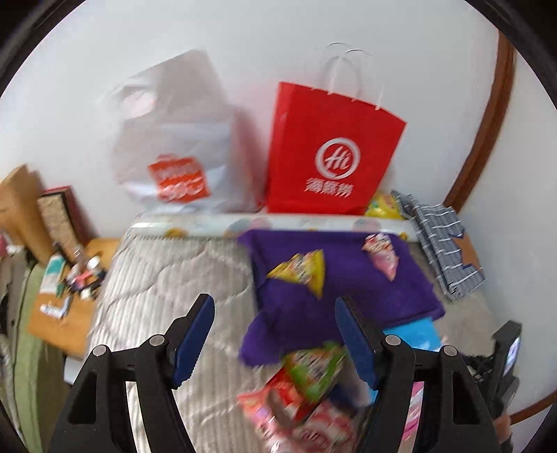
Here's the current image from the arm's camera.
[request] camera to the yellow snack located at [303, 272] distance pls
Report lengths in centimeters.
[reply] 31.0
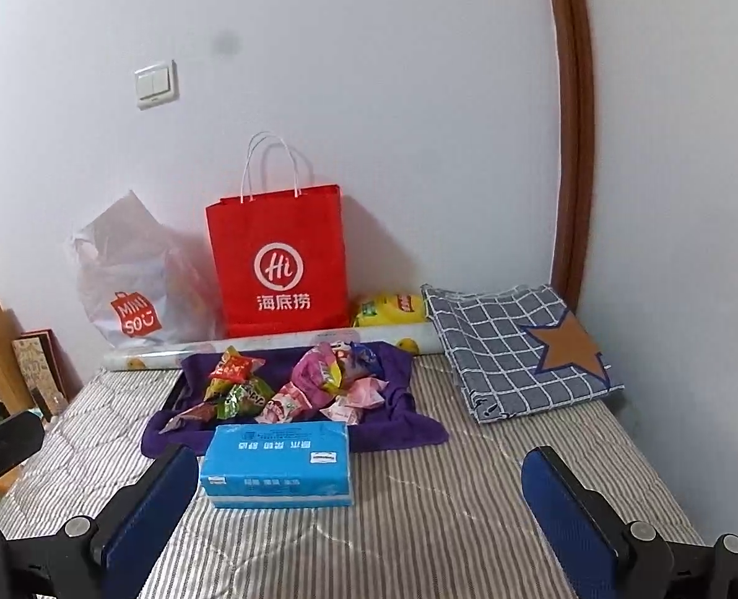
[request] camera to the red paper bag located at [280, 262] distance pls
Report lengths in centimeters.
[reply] 63.0
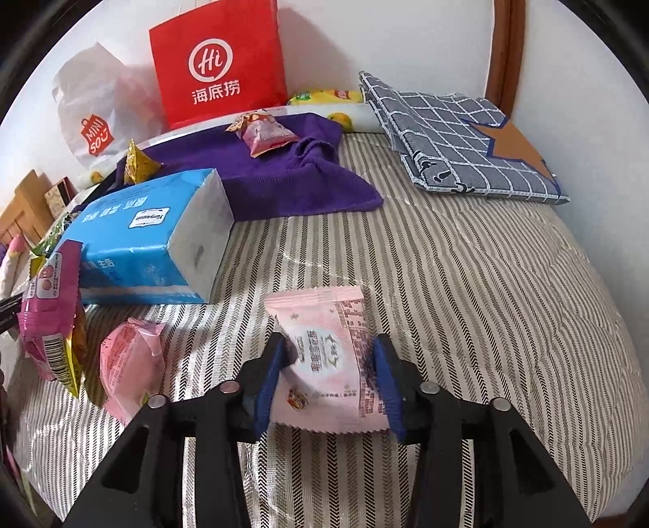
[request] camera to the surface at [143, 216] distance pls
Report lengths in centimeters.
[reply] 11.4
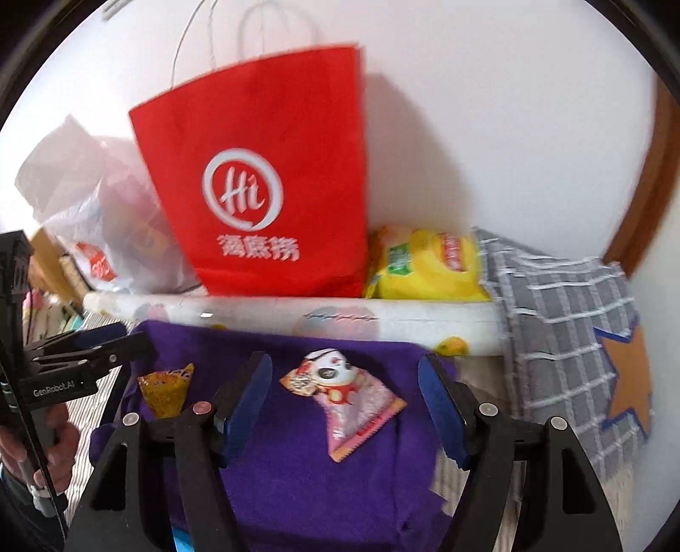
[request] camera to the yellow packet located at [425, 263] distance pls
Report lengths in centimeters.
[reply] 29.4
